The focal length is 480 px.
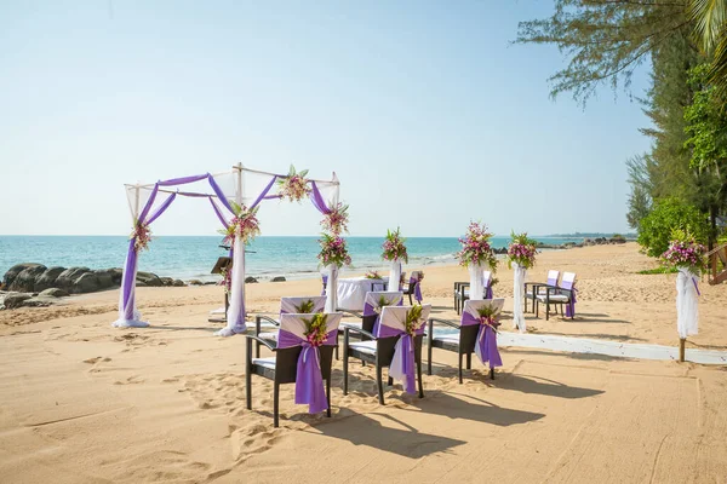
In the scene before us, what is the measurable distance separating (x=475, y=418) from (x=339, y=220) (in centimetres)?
603

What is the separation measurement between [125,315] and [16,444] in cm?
635

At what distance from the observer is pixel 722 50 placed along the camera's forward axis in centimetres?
627

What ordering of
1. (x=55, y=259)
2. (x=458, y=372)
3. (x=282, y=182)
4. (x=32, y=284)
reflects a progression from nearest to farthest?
(x=458, y=372)
(x=282, y=182)
(x=32, y=284)
(x=55, y=259)

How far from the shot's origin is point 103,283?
20.6m

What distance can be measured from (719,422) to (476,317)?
2.29 metres

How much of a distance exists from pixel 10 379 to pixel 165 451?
3.19 metres

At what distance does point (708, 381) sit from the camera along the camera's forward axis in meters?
5.27

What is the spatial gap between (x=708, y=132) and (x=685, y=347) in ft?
26.8

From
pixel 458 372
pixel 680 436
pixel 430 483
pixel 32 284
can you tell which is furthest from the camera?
pixel 32 284

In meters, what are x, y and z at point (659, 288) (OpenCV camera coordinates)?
(8.71, 1.37, 14.11)

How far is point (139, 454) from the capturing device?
3486 mm

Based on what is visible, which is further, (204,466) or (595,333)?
(595,333)

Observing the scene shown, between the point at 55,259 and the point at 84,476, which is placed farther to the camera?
the point at 55,259

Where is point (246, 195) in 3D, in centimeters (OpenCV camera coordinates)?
(-214, -86, 880)

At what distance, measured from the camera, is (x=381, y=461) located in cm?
338

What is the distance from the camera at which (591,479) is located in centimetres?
307

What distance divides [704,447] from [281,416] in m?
3.34

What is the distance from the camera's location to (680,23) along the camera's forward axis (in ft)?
26.7

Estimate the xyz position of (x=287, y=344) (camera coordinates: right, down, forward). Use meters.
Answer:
(-0.65, 0.87, 4.09)

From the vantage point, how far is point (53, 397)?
4.80m

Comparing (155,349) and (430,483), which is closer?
(430,483)

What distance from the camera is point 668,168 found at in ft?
60.1
